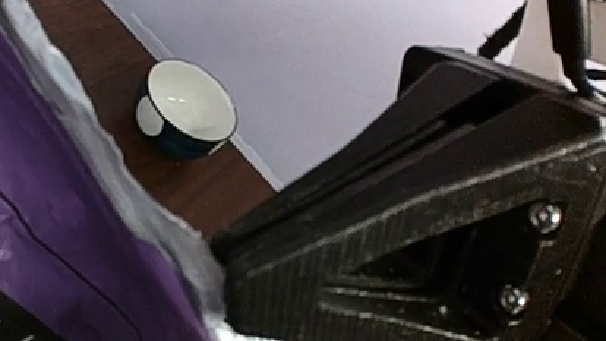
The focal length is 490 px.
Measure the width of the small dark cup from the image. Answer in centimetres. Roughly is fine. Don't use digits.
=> Eleven centimetres.
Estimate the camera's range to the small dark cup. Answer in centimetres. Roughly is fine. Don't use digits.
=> Fifty-two centimetres.
